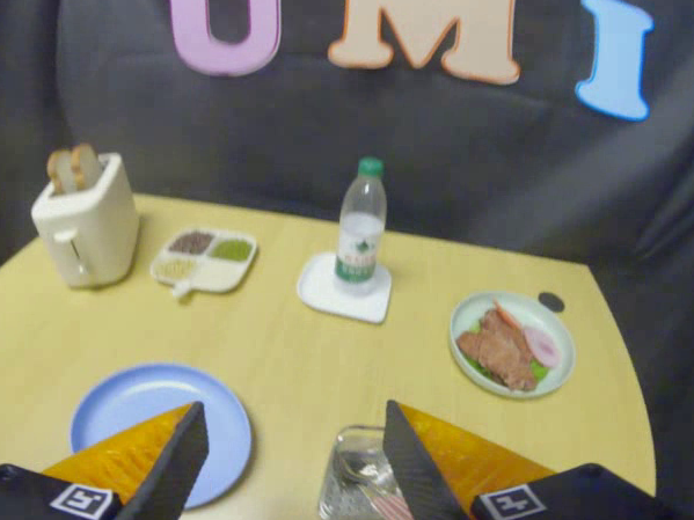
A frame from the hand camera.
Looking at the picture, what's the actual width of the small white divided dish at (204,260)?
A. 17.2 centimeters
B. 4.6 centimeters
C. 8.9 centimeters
A
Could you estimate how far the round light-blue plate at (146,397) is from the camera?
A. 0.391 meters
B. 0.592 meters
A
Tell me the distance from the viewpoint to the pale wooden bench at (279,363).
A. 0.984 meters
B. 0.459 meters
B
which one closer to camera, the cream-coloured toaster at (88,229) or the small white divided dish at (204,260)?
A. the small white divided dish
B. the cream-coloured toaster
B
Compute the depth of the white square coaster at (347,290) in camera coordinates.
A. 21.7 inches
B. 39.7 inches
A
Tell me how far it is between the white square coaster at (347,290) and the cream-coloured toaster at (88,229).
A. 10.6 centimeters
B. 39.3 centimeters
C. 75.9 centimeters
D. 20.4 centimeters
B
